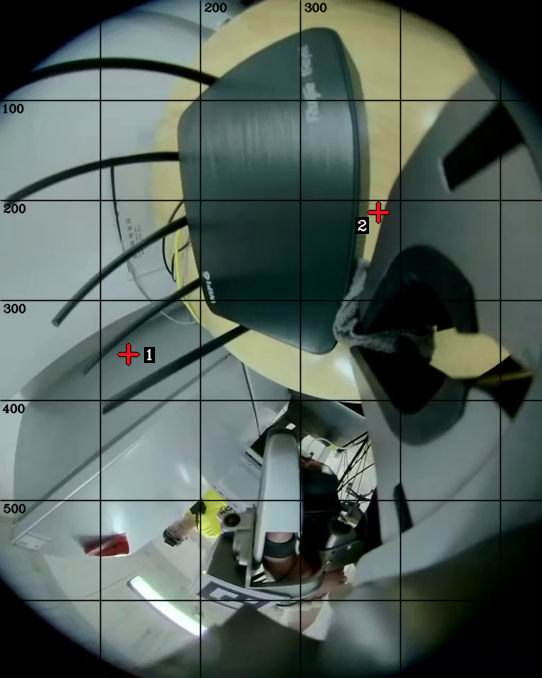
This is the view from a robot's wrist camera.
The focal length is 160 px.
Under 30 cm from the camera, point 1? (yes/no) No.
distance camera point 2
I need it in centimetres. I'd say 8.1 cm.
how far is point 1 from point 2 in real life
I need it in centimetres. ~69.4 cm
